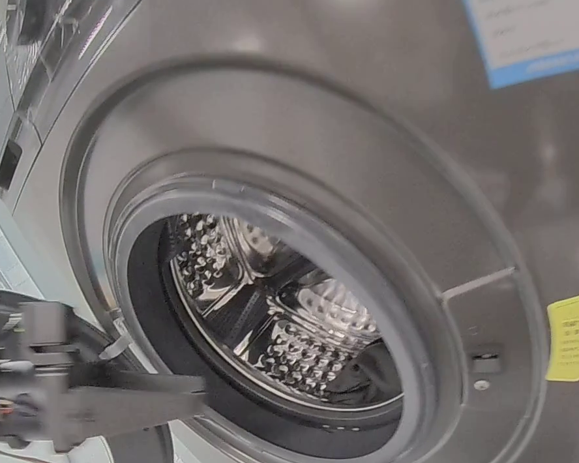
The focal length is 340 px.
What's the straight distance from the spot at 103,335 over to the spot at 403,424, in inches? A rough figure will do. Reply in plain English. Looks like 14 in.
camera to the spot at 381,199 distance pls
(Unit: inches) A rough figure will do. Reply in plain English. Maybe 6 in.
quick check: the spot at 259,338 or the spot at 565,72 closer to cam? Reply in plain English. The spot at 565,72, it seems.
